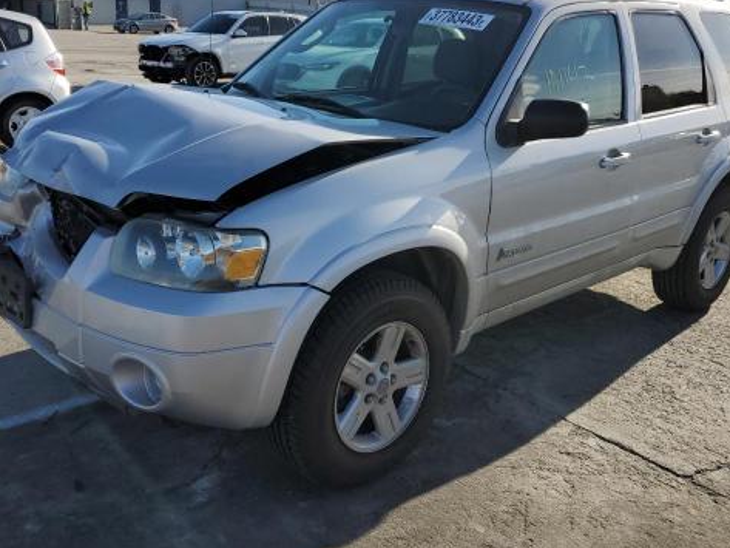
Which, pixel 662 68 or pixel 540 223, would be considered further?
pixel 662 68

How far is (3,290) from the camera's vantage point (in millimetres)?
3058

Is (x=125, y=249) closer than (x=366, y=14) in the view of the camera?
Yes

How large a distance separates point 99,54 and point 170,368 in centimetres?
2899

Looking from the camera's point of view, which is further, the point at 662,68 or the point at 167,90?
the point at 662,68

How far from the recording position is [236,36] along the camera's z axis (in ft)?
58.4

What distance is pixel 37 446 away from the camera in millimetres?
3320

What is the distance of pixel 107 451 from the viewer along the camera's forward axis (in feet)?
10.9

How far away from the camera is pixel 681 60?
4.39 metres

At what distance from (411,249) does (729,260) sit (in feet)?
10.3

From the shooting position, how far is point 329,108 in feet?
11.8

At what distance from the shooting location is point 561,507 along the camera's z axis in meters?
3.12

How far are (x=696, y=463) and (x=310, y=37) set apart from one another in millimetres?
2787

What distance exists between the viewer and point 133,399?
8.87 ft

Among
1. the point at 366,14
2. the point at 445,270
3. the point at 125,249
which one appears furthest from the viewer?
the point at 366,14

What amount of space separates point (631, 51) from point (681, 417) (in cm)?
182

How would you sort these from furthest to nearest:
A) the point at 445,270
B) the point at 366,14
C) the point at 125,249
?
the point at 366,14, the point at 445,270, the point at 125,249

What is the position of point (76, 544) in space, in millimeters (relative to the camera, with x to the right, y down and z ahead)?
(-975, 911, 2756)

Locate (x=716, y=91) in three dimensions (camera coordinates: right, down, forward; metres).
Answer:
(2.07, -1.07, 4.67)

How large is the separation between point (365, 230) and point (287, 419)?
709mm

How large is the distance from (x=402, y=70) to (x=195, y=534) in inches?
87.1

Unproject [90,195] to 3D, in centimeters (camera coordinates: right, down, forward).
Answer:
(-94, -27, 273)

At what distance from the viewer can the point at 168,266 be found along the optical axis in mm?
2623
